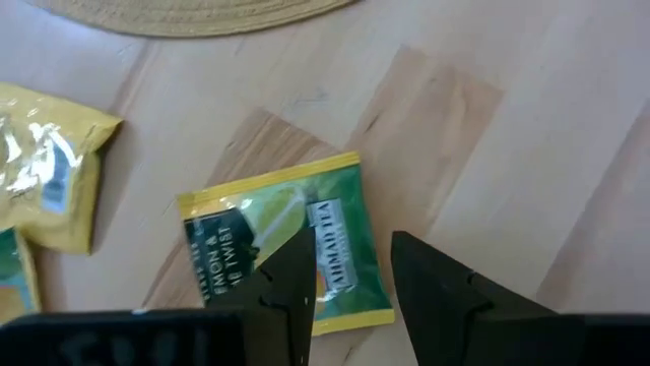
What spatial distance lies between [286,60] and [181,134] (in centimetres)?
5.7

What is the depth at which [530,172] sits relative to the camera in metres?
0.126

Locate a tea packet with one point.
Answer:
(279,239)

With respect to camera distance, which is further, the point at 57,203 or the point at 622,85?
the point at 57,203

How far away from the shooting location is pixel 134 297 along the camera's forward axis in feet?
0.479

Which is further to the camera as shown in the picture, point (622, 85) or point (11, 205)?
point (11, 205)

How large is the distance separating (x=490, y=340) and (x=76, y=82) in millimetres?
189

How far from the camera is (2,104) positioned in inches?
5.91

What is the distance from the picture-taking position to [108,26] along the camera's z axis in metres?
0.150

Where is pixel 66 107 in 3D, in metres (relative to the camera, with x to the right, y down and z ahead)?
(-0.118, -0.036, 0.147)

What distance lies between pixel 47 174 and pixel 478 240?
18.6 centimetres

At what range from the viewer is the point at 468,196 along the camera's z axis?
12.9 centimetres

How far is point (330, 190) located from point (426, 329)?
64 millimetres

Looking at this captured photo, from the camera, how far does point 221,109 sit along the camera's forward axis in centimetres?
14.3

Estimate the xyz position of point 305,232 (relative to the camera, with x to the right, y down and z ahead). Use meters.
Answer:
(-0.007, 0.014, 0.101)

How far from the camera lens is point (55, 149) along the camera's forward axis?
14.4 cm

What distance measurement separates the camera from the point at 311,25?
0.456ft
